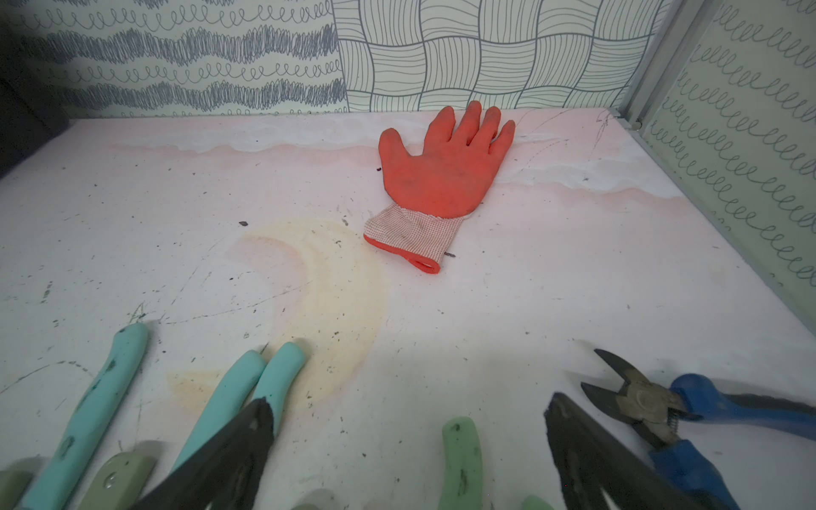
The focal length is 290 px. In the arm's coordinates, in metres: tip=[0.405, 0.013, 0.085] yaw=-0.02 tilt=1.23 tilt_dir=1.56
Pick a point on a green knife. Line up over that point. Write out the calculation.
Green knife: pixel (461, 459)
Where the gripper would land: (406, 457)
Offset right in the picture ~ 0.026 m
Offset up in the picture ~ -0.001 m
Picture right, in the arm's axes = (cos(yaw), sin(yaw)) = (cos(-0.02), sin(-0.02)) = (1.000, -0.020)
Picture up, in the arm's axes = (-sin(yaw), cos(yaw)) = (0.020, 1.000)
Move = offset right * picture right + offset up * picture up = 0.026 * (1.000, -0.020) + (-0.001) * (0.020, 1.000) = (0.026, -0.002) m
New position = tip + move = (0.405, 0.013) + (0.026, -0.002) = (0.431, 0.011) m
Distance to move = sqrt(0.026**2 + (-0.002)**2) = 0.026 m
Already lined up (within 0.02 m)? 0.026 >= 0.02, so no
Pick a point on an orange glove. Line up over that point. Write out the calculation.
Orange glove: pixel (446, 168)
Where the gripper would land: (406, 457)
Offset right in the picture ~ 0.036 m
Offset up in the picture ~ 0.206 m
Picture right, in the arm's axes = (cos(yaw), sin(yaw)) = (cos(-0.02), sin(-0.02)) = (1.000, -0.020)
Picture up, in the arm's axes = (-sin(yaw), cos(yaw)) = (0.020, 1.000)
Move = offset right * picture right + offset up * picture up = 0.036 * (1.000, -0.020) + 0.206 * (0.020, 1.000) = (0.040, 0.205) m
New position = tip + move = (0.405, 0.013) + (0.040, 0.205) = (0.445, 0.218) m
Distance to move = sqrt(0.040**2 + 0.205**2) = 0.209 m
Already lined up (within 0.02 m)? 0.209 >= 0.02, so no
